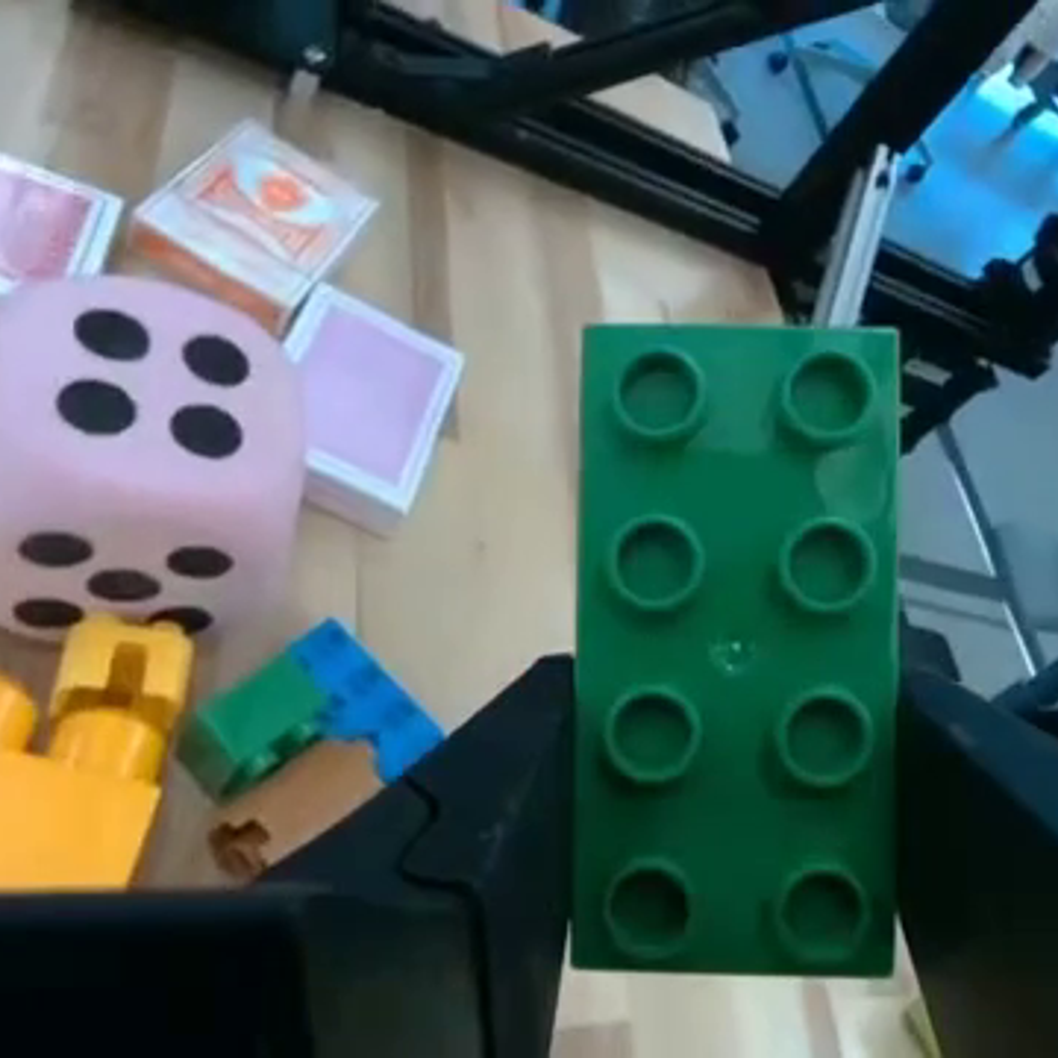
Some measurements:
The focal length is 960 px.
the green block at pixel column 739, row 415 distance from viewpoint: 94 millimeters
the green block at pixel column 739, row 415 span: 62 millimeters
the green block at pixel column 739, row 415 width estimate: 31 millimeters
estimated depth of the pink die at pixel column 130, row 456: 231 millimeters
